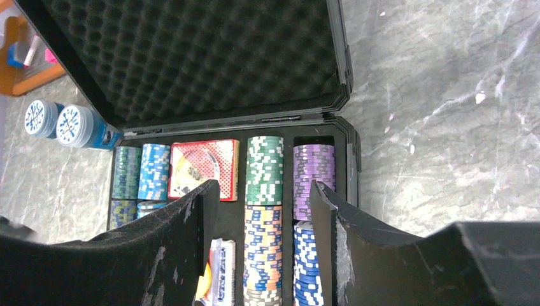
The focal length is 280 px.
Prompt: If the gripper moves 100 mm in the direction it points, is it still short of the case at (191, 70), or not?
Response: yes

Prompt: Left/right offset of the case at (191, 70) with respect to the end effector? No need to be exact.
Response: Approximately 9 cm left.

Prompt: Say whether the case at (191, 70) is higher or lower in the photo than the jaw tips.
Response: In the photo, the case at (191, 70) appears higher than the jaw tips.

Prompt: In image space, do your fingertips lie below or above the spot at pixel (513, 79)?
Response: The fingertips appear below the spot at pixel (513, 79) in the picture.

